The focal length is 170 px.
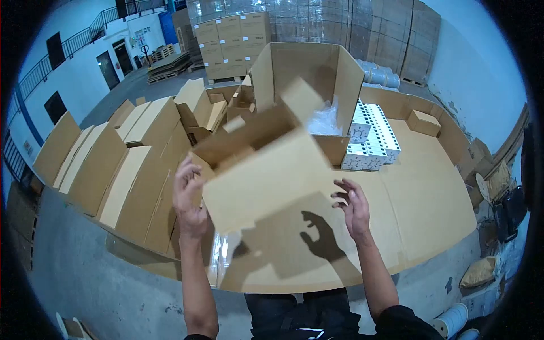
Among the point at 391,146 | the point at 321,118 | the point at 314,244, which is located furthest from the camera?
the point at 321,118

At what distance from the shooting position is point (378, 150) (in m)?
0.551

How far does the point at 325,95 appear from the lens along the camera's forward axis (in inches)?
27.20

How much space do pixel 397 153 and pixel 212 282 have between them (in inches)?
31.27

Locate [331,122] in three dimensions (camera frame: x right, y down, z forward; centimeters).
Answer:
(25.0, -18.1, 65.7)

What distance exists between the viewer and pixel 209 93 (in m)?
0.737

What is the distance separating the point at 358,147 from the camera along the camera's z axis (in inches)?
22.33

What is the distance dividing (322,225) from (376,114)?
569 millimetres

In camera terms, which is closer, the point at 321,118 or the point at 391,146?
the point at 391,146

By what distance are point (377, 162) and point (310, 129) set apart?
0.293m

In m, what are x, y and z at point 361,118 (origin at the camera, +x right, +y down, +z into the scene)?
(0.322, -0.168, 0.530)

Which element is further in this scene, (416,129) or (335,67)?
(416,129)

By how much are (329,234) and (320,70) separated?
2.025ft

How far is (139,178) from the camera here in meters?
0.297

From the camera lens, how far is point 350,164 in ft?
1.940

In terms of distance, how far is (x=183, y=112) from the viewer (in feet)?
1.802

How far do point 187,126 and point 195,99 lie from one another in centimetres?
11.2

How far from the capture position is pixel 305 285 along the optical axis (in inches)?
14.77

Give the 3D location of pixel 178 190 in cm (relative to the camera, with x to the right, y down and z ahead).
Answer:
(-16.1, 4.2, 27.7)

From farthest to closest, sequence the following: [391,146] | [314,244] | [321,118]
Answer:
1. [321,118]
2. [391,146]
3. [314,244]

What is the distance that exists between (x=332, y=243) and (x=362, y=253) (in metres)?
0.121

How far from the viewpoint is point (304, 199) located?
0.550m
